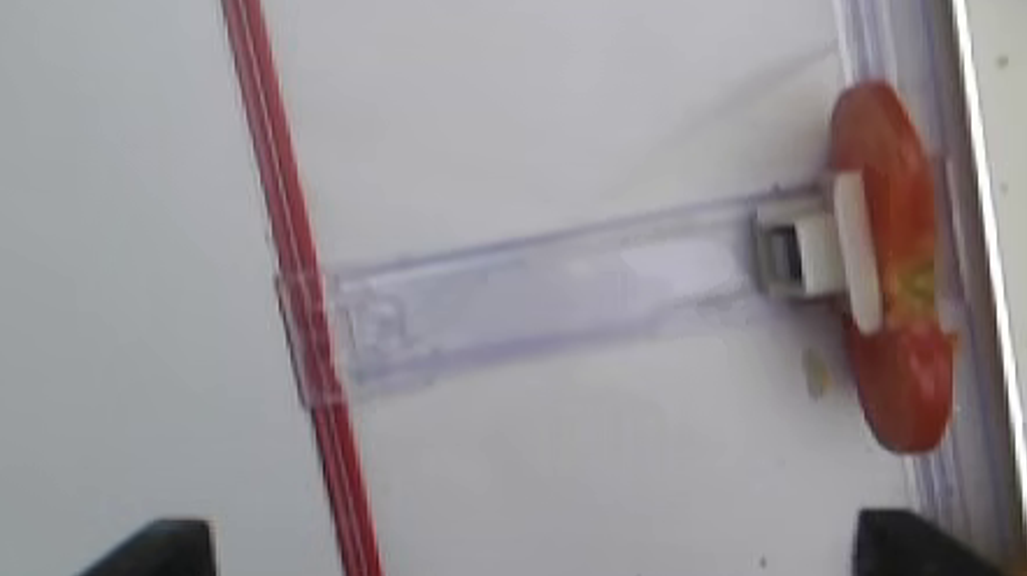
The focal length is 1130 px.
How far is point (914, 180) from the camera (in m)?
0.255
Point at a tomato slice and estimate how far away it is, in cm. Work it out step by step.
Position in the image: (900, 363)
Opposite edges: (866, 85), (914, 454)
Size in the image = √((914 - 866)² + (454 - 85)²) = 372 px
True size ≈ 8.9 cm
Depth = focal length · true size / size in the image = 1130 · 8.9 / 372 = 27.0 cm
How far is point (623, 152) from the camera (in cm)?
31.7
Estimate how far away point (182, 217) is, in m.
0.319
